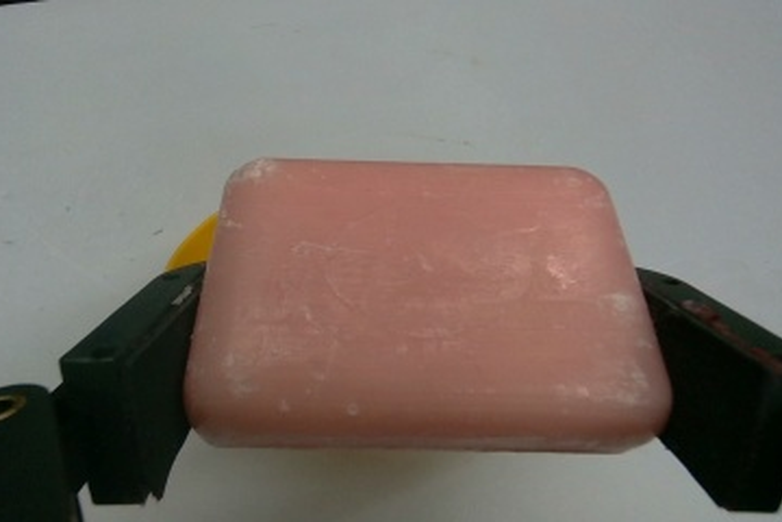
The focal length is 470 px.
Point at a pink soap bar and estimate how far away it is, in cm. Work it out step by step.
Position in the image: (424, 320)
Edge pixels: (203, 301), (646, 313)
Apparent size = √((646 − 203)² + (313 − 301)²) = 443 px
Actual size ≈ 7.3 cm
Distance = focal length × actual size ÷ apparent size = 470 × 7.3 ÷ 443 = 7.7 cm
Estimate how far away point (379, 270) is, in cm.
7.8
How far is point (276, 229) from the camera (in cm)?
8.2
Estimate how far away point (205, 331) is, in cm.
7.4
